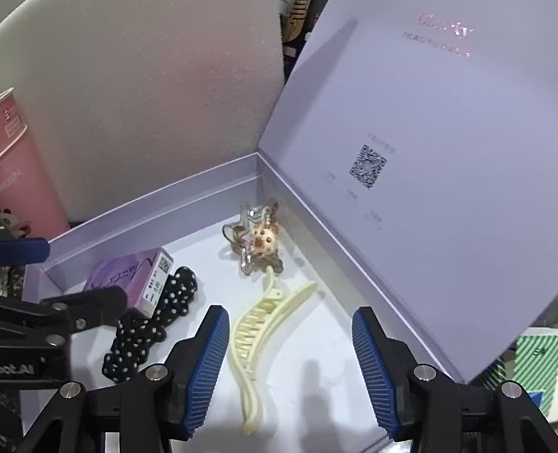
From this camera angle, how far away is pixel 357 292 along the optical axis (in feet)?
0.56

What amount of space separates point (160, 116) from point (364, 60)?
159mm

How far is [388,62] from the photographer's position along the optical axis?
5.70 inches

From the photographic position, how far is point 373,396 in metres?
0.08

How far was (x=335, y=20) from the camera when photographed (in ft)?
0.59

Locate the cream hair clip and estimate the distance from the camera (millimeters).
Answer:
(265,329), 183 millimeters

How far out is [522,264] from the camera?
0.09 metres

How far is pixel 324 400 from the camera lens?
0.523ft

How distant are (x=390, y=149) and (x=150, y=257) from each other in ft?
0.55

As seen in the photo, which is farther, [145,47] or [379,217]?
[145,47]

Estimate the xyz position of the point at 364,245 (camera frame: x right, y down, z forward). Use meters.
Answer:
(0.045, 0.010, 0.157)

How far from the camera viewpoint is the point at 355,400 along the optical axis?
15.6cm

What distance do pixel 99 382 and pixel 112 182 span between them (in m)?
0.18

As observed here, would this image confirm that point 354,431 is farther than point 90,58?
No

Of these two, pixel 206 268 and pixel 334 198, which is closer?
pixel 334 198

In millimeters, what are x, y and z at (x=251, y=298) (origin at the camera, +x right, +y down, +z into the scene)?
(-20, 52, 216)

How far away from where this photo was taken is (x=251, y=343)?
0.18 meters

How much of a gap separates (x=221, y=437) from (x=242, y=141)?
0.22 meters
